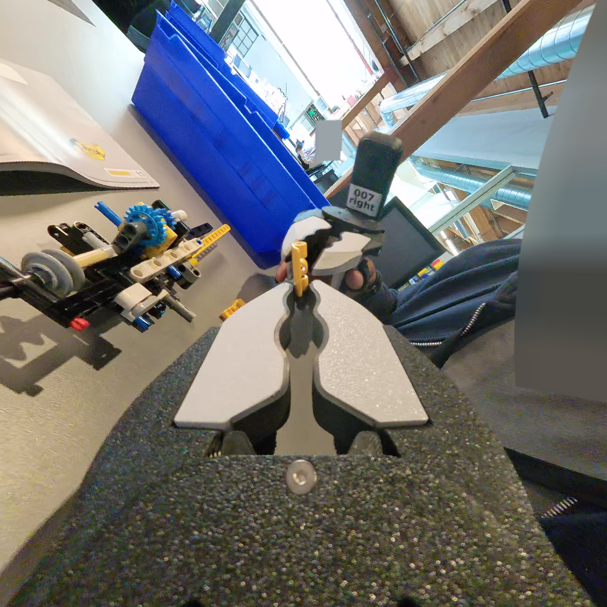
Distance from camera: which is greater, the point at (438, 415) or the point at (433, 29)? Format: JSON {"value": "point at (433, 29)"}
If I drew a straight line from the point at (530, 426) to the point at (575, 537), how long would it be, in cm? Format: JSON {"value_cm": 7.1}
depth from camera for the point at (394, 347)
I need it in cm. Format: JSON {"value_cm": 8.6}
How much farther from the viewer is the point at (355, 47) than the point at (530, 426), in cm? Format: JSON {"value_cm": 453.9}
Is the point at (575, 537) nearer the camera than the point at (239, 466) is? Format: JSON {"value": false}
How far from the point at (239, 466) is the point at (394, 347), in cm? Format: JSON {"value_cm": 5.8}
